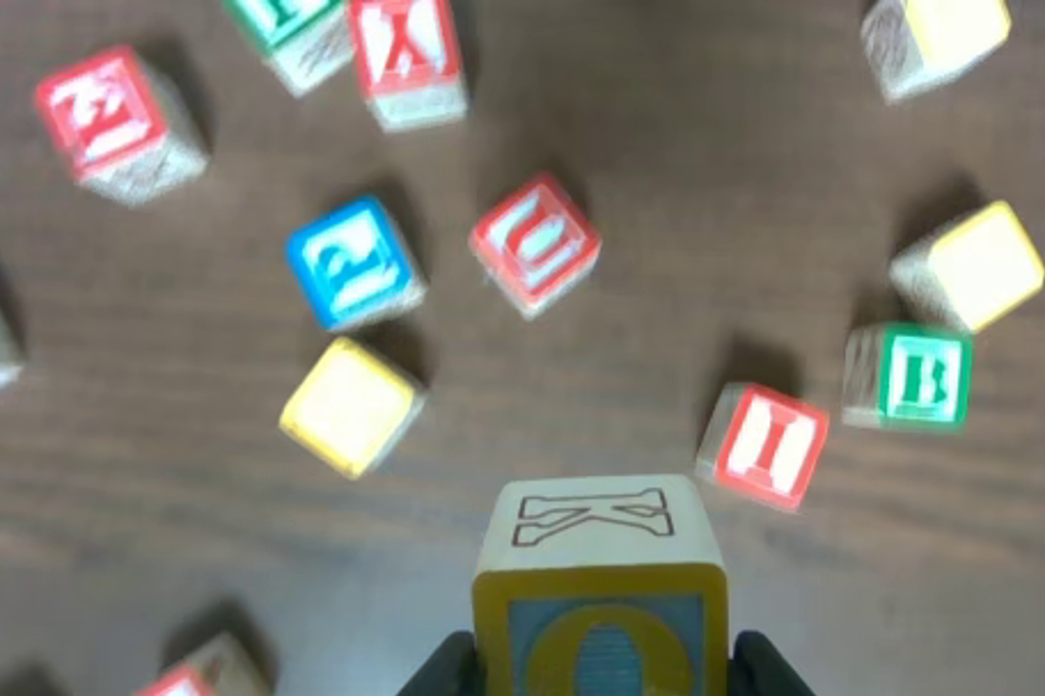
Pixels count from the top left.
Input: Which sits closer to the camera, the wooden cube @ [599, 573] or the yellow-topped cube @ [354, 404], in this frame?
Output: wooden cube
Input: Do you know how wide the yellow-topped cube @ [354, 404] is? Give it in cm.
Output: 3
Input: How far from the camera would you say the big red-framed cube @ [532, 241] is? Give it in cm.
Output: 23
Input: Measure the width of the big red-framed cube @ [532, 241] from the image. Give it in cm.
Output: 3
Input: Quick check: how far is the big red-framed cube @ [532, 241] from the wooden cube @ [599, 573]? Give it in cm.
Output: 16
